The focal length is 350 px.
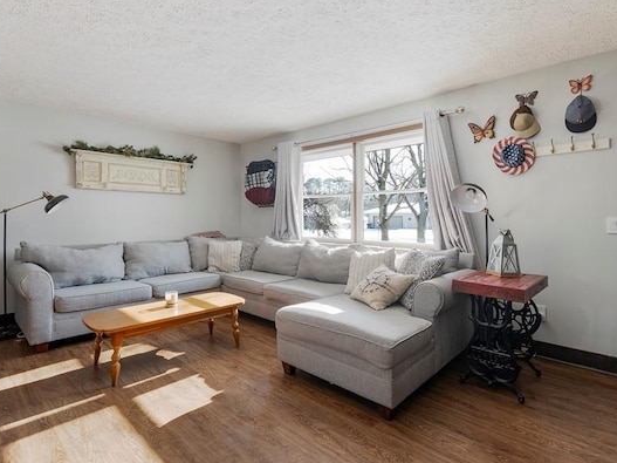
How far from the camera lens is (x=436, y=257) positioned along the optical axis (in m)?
2.72

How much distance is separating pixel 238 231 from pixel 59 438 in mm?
3909

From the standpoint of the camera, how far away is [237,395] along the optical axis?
2.23m

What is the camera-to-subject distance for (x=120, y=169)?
416 cm

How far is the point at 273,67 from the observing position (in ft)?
8.91

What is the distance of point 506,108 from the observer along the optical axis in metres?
2.98

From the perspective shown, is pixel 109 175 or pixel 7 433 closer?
pixel 7 433

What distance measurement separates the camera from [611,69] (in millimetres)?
2527

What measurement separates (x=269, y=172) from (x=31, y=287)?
118 inches

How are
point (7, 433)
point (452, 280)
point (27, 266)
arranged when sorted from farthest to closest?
point (27, 266), point (452, 280), point (7, 433)

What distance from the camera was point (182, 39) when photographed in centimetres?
226

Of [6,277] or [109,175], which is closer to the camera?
[6,277]

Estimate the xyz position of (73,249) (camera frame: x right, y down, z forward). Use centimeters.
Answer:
(-240, 18, 348)

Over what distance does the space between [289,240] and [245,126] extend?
5.24ft

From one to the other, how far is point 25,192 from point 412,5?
4.01m

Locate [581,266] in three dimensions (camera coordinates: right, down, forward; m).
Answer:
(2.07, 0.27, 2.69)

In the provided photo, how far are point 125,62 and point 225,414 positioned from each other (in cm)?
259

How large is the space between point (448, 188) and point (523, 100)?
0.90 metres

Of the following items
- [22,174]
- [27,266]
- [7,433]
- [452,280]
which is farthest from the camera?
[22,174]

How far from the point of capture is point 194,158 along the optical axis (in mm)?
4838

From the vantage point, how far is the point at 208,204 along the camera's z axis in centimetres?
511

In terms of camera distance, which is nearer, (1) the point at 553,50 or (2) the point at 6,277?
(1) the point at 553,50

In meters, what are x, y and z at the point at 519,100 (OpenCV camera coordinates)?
(1.74, -1.08, 2.88)
